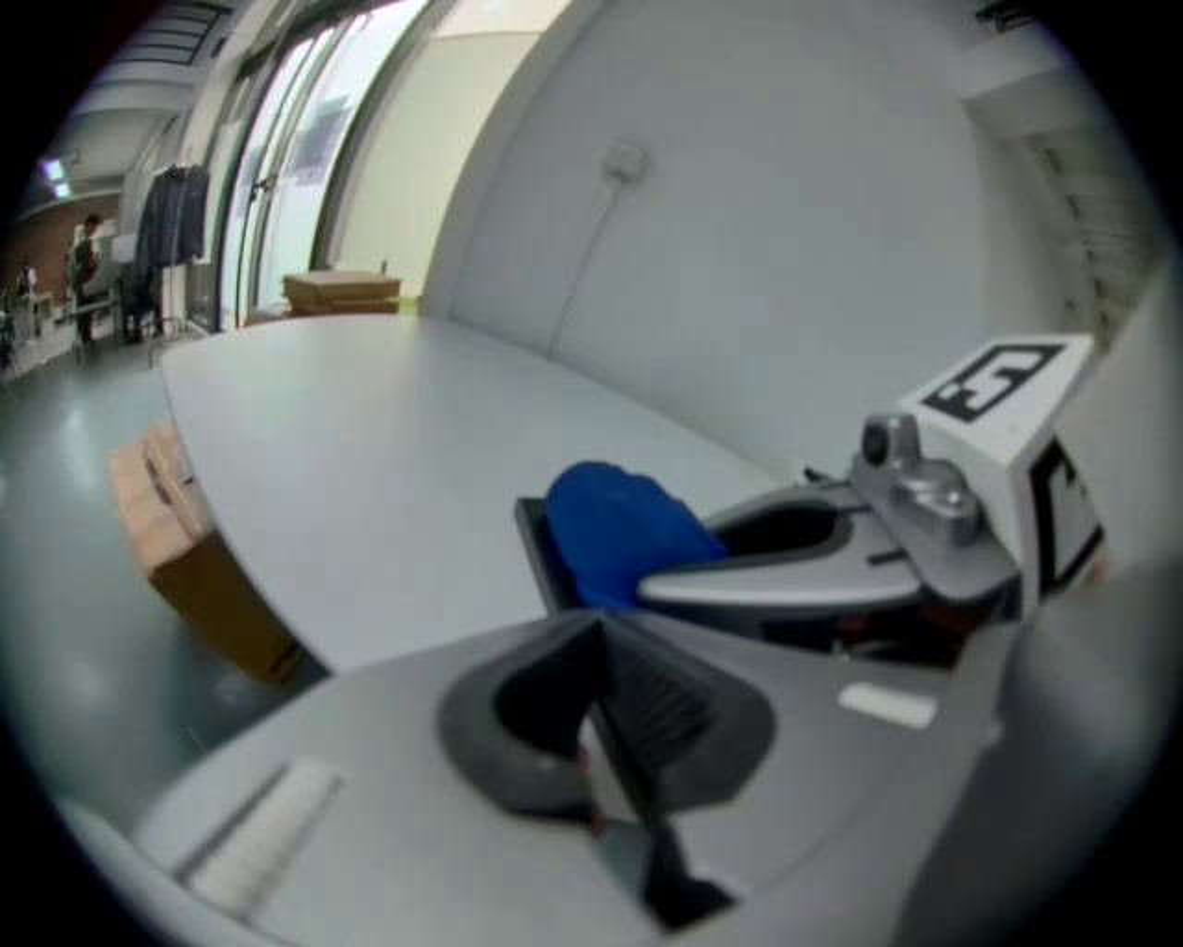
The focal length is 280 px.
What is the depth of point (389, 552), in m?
0.111
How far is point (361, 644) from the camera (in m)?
0.075
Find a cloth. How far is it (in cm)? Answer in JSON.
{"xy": [620, 529], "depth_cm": 11.1}
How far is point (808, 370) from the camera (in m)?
0.540
